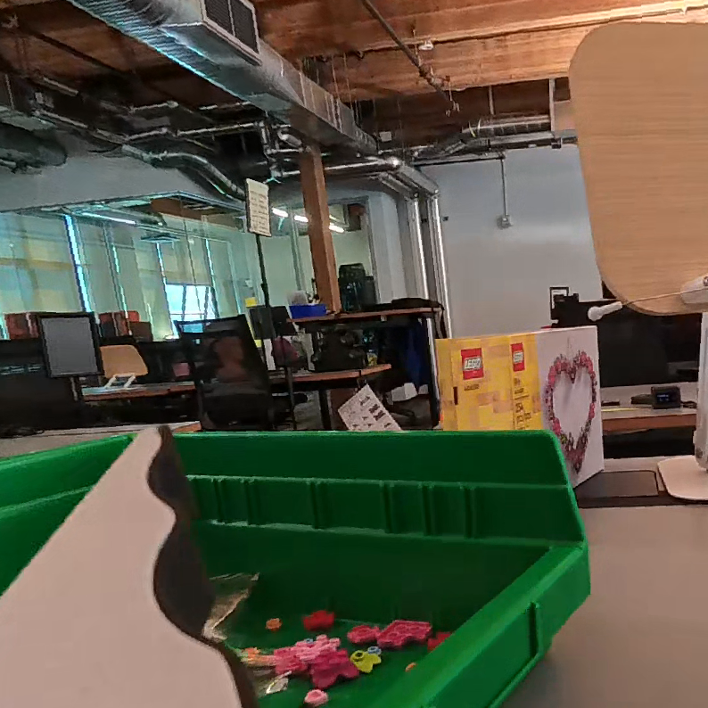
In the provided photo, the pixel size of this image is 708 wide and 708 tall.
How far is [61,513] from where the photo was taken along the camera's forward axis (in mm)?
435

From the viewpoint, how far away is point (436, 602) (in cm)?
34.2

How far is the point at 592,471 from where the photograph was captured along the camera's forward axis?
63.4 centimetres

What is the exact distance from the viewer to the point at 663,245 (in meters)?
0.536

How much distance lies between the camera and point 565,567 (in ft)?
0.916

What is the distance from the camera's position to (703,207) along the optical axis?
54.3 cm

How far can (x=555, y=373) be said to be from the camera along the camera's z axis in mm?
578
